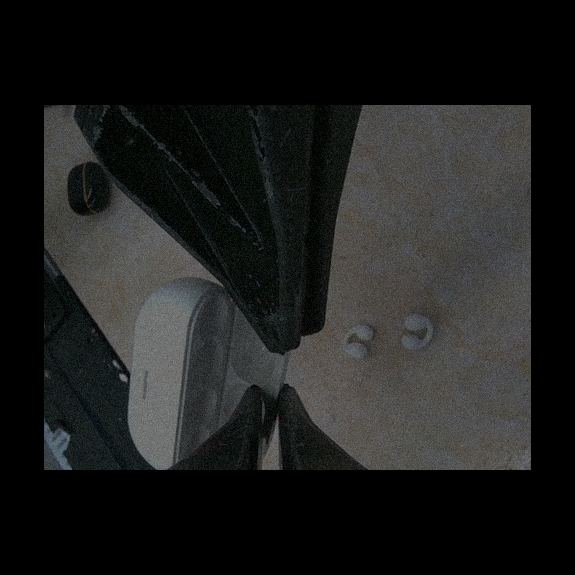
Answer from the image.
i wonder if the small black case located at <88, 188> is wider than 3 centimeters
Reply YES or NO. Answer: YES
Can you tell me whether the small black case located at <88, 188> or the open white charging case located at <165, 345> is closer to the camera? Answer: the open white charging case
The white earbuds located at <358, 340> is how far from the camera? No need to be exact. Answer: 34 centimeters
